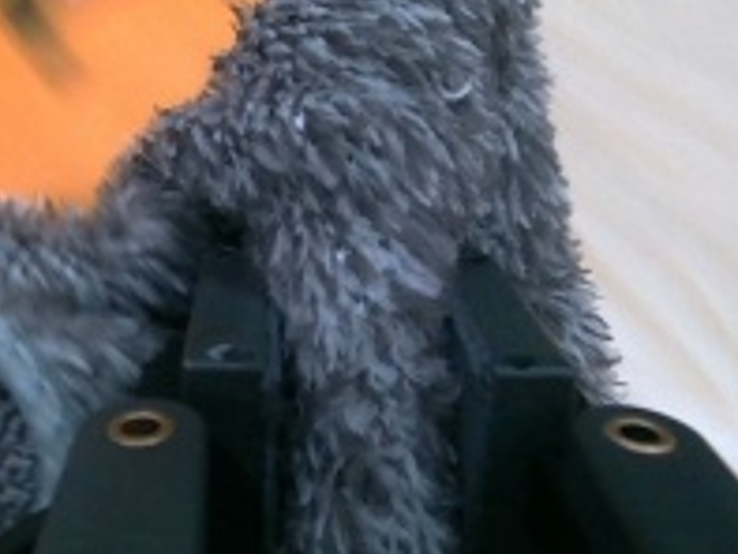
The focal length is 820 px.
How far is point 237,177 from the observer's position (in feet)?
0.288

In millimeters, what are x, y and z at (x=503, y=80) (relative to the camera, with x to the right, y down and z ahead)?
(16, -24, 99)

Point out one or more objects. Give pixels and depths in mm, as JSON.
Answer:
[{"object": "cloth", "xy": [369, 106], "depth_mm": 85}]

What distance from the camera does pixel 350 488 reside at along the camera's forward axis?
0.256ft

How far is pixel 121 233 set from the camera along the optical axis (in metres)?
0.091

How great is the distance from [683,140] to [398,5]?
171 mm

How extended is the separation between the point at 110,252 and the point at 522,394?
0.048m

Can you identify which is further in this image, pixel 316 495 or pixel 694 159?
pixel 694 159

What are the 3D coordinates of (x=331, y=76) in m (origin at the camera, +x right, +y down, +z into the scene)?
(-0.004, -0.021, 0.086)

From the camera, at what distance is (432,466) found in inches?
3.21

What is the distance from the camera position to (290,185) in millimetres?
86

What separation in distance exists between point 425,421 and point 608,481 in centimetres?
2.1

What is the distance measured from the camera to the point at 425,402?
3.26 inches

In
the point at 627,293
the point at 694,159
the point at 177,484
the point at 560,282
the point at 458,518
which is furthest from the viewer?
the point at 694,159

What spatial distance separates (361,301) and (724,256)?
0.161 metres

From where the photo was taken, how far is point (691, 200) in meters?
0.226

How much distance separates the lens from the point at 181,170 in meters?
0.091

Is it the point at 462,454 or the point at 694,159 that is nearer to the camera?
the point at 462,454
